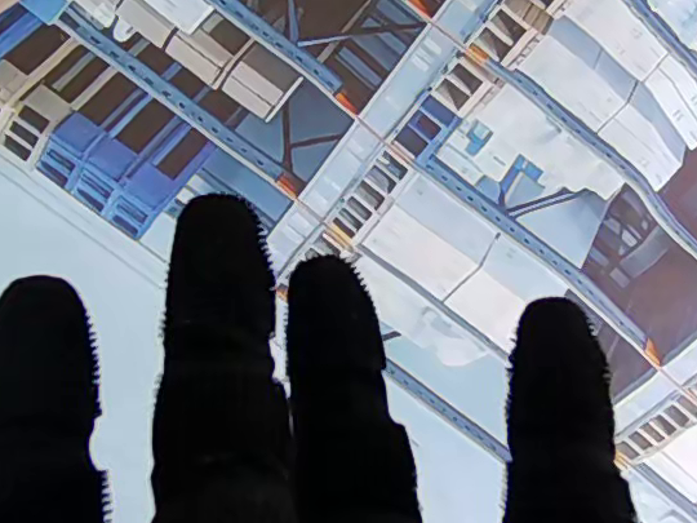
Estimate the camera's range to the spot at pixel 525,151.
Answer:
64.5 cm
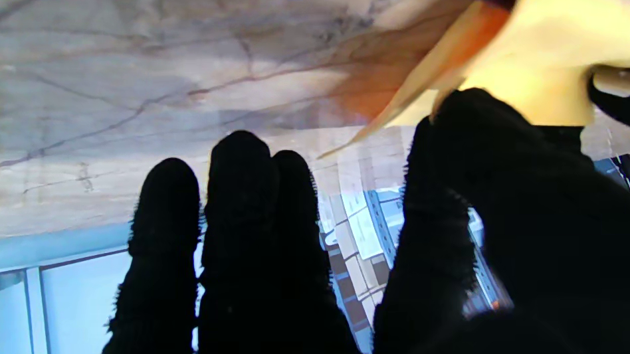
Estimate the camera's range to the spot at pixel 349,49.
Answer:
10.6 cm
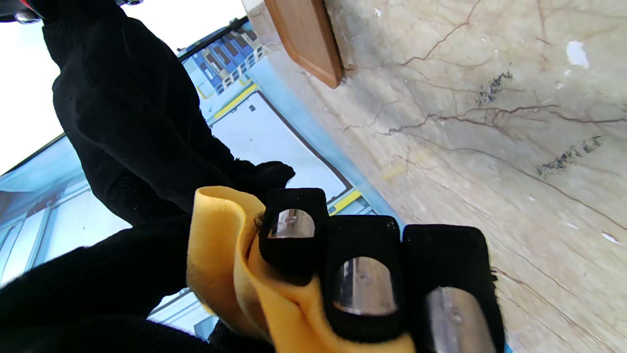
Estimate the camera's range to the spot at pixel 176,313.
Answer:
49.5 cm
